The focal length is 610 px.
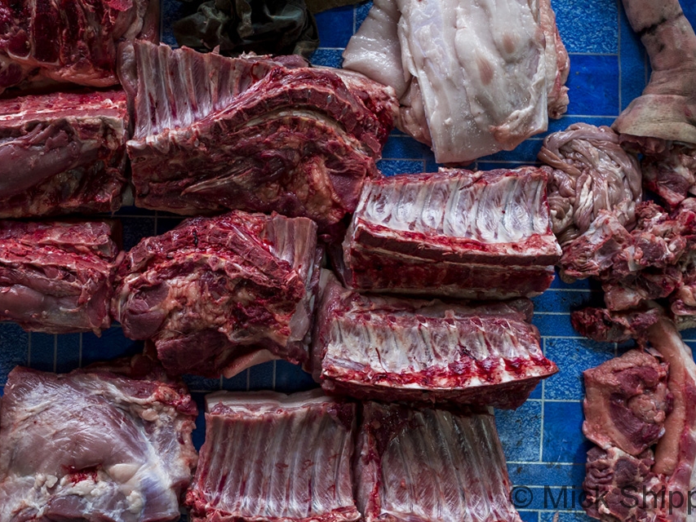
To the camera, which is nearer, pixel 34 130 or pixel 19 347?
pixel 34 130

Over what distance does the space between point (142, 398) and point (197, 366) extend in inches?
15.2

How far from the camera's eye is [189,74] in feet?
10.8

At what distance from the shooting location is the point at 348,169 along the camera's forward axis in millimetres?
3348

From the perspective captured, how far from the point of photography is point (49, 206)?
3.33 metres

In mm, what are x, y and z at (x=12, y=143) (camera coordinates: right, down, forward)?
(-1713, -602, 3139)

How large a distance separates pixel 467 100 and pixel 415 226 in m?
0.80

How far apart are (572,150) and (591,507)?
2188mm

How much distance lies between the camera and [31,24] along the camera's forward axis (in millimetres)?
3148

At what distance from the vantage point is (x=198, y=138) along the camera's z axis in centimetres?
318

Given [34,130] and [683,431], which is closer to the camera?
[34,130]

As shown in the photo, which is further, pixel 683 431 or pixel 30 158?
pixel 683 431

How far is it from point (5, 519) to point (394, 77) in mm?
3308

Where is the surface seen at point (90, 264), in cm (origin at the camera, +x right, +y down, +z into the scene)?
(-136, 2, 326)

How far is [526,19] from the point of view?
3.43 meters

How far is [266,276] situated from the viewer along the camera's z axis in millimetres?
3164

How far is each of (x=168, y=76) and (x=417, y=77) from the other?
1378 mm

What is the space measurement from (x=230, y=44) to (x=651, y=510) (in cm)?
371

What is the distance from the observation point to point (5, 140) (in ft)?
10.4

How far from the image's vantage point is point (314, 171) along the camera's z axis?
10.9 ft

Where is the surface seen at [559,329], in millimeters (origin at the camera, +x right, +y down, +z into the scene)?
(1324, 432, 3837)
